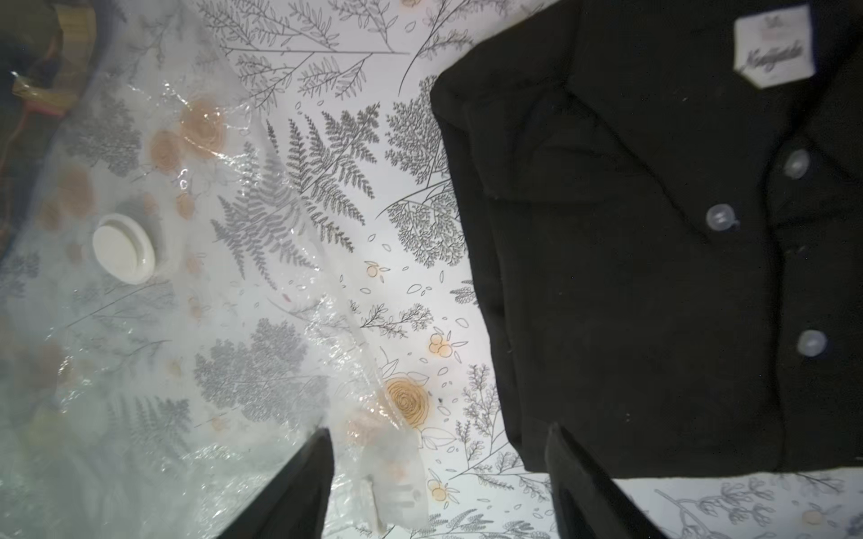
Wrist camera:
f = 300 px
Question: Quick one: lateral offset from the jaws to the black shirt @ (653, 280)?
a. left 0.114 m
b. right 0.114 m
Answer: b. right 0.114 m

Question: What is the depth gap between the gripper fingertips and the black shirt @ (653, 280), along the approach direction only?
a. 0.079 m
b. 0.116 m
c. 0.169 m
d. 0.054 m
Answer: a. 0.079 m

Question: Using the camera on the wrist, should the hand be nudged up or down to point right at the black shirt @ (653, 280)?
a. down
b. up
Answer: b. up

